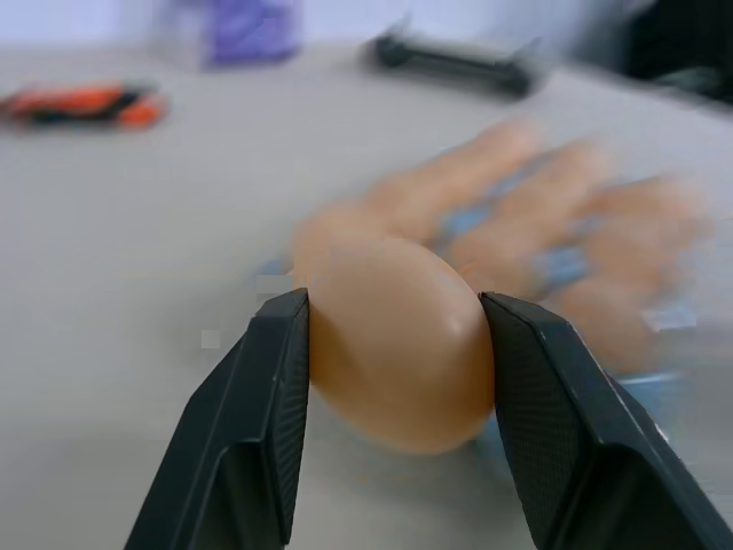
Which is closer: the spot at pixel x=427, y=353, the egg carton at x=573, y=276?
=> spot at pixel x=427, y=353
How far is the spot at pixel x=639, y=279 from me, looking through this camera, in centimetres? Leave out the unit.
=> 17.8
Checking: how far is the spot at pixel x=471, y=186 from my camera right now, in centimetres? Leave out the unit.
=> 24.1
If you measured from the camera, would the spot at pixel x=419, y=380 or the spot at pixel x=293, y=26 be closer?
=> spot at pixel x=419, y=380
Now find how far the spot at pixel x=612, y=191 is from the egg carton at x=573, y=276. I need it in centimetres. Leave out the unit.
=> 9.4
